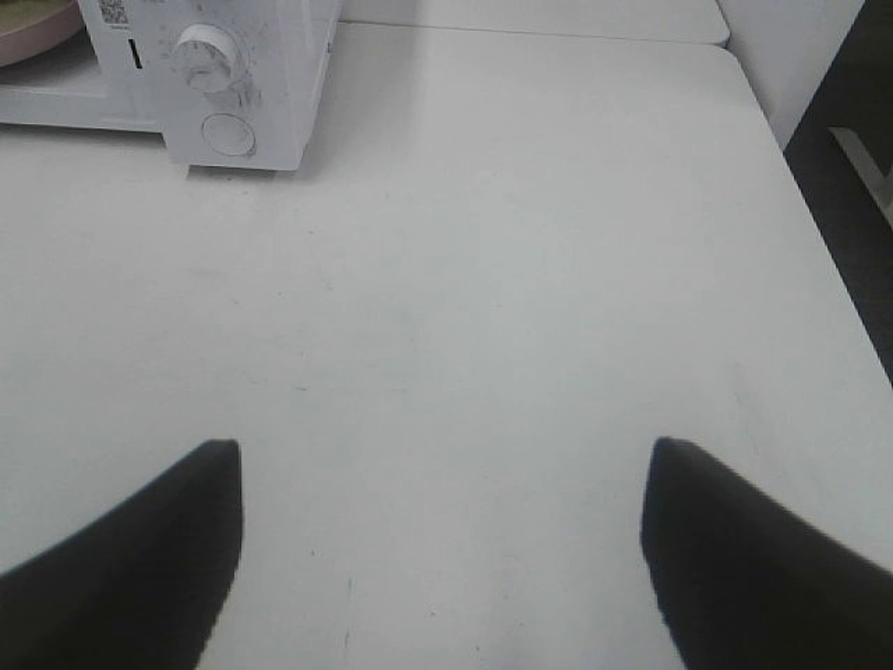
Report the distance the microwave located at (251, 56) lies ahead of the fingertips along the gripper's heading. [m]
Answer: Around 0.367 metres forward.
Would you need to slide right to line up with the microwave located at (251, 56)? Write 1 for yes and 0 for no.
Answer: 0
